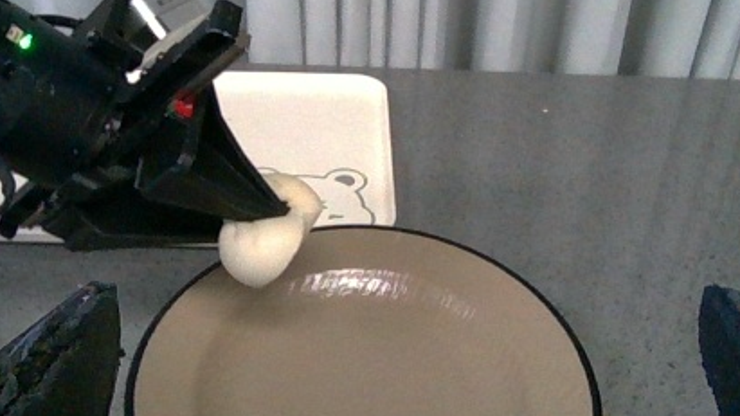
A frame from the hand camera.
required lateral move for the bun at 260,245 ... Left.
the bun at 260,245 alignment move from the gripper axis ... 45 mm left, then 146 mm down.
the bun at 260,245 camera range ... 347 mm.
